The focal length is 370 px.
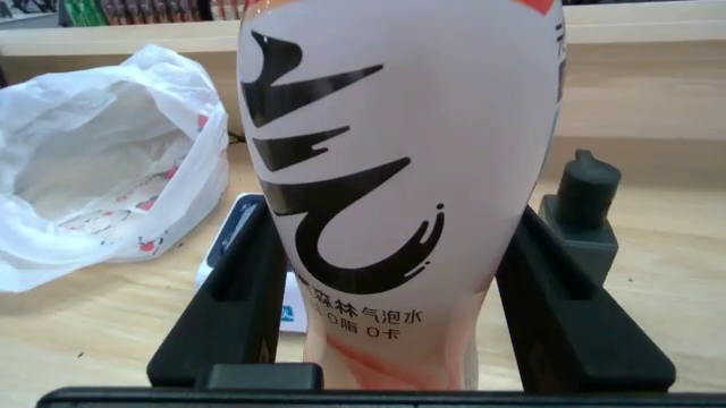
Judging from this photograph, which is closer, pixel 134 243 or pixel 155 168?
pixel 134 243

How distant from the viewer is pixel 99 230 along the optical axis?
0.462 m

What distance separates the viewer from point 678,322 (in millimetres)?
304

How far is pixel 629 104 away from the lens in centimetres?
51.2

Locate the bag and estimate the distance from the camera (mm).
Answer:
(108, 159), 587 mm

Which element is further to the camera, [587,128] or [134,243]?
[587,128]

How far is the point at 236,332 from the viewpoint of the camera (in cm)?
7.3

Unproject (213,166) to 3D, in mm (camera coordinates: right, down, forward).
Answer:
(-172, -45, 432)

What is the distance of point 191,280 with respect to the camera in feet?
1.258

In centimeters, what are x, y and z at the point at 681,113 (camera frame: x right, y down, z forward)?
(43.8, -12.4, 50.4)

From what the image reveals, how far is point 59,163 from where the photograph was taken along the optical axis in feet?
1.764

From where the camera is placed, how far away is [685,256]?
1.172ft

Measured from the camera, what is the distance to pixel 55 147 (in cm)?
53.4

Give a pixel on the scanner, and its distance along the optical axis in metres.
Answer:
[245, 266], 0.091 metres

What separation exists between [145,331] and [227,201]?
0.657ft

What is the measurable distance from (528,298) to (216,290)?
0.242 ft

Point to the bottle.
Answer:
[396, 194]

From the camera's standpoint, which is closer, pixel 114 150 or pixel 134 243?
pixel 134 243

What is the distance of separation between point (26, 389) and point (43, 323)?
72 mm

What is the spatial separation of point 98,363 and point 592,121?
65.6cm
